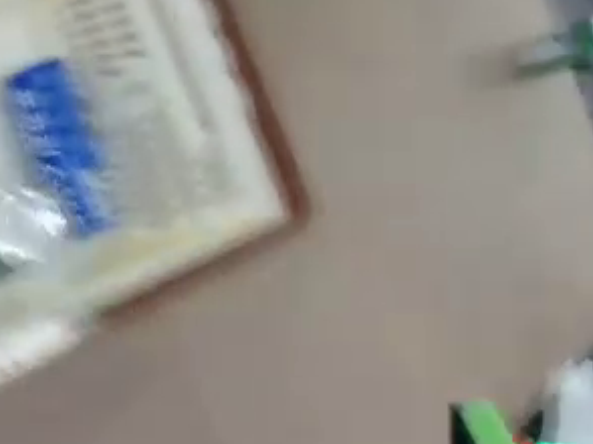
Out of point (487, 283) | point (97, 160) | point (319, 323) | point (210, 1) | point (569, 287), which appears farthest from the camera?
point (569, 287)

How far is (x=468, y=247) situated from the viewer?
0.83m

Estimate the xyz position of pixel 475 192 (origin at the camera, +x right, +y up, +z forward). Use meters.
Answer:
(0.214, 0.035, 0.860)

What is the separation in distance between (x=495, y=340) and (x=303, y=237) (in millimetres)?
305

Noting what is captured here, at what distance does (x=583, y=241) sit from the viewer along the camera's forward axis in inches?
39.65

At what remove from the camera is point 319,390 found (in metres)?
0.66

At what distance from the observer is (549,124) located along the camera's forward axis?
100.0 cm

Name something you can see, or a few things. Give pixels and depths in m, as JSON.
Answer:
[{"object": "blue can", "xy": [55, 146], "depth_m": 0.489}]

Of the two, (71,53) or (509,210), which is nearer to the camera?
(71,53)

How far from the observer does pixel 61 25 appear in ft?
1.73

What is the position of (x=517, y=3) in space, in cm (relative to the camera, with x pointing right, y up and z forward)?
(33.0, 32.0, 101.7)

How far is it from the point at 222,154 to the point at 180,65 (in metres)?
0.06

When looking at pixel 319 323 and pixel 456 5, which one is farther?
pixel 456 5

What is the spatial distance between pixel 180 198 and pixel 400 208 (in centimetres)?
34.2

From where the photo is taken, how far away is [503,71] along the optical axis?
948 mm

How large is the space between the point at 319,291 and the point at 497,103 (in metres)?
0.41

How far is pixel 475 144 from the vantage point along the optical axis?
87.6 cm

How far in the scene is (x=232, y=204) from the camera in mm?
443
